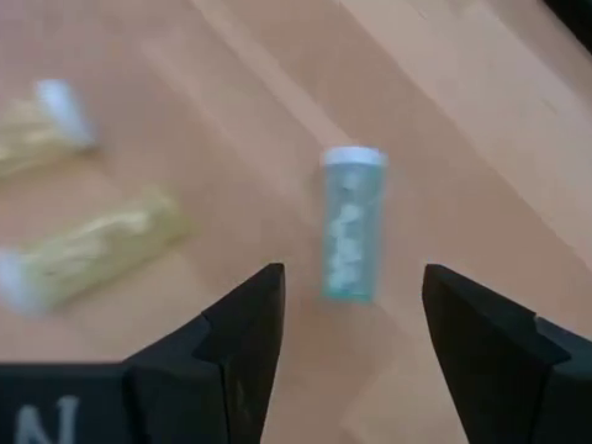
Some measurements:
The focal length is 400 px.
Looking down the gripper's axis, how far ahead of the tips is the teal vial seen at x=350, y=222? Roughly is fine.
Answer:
Something like 6cm.
